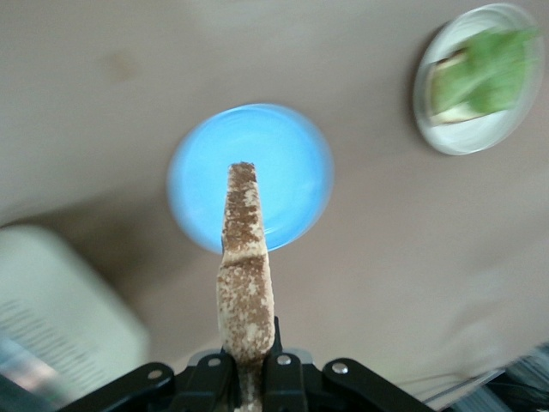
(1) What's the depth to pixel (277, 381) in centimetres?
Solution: 10.0 centimeters
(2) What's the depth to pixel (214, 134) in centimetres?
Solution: 40.5 centimeters
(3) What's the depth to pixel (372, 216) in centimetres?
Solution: 53.3 centimeters
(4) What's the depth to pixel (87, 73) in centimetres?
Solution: 35.9 centimeters
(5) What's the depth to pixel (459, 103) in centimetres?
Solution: 47.9 centimeters
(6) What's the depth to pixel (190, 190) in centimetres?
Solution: 41.9 centimeters
